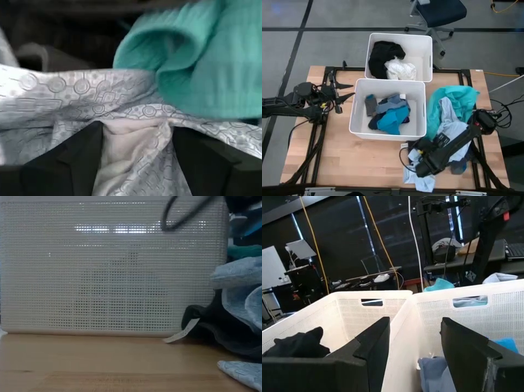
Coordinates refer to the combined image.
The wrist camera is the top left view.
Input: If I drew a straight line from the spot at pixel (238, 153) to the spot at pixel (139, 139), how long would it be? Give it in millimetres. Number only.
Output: 46
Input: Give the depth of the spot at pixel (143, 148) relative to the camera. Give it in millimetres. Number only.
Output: 95
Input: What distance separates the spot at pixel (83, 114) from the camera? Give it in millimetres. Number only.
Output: 98
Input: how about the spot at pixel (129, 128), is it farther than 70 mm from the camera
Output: yep
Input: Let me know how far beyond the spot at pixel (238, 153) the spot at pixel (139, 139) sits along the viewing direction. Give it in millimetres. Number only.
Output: 31
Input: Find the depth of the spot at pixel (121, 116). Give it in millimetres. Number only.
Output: 98
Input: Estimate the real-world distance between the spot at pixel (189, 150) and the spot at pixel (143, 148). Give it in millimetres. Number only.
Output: 23
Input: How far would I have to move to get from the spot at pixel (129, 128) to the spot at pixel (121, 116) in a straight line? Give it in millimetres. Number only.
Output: 8
